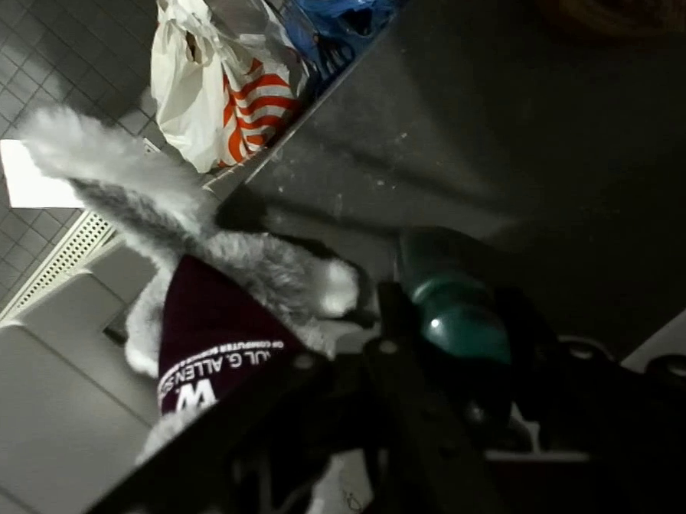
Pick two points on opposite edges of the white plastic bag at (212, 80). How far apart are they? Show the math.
Actual size ~ 27.6 cm
Opposite edges: (151, 80), (307, 80)
Size in pixels = 307 - 151 = 156 px
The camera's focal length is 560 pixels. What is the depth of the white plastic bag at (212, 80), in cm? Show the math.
Depth = focal length * actual size / size in pixels = 560 * 27.6 / 156 = 99.1 cm
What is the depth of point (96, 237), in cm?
115.8
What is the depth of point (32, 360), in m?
0.241
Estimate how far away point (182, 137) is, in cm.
107.6
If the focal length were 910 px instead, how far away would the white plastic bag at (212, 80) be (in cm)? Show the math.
Depth = focal length * actual size / size in pixels = 910 * 27.6 / 156 = 161.0 cm
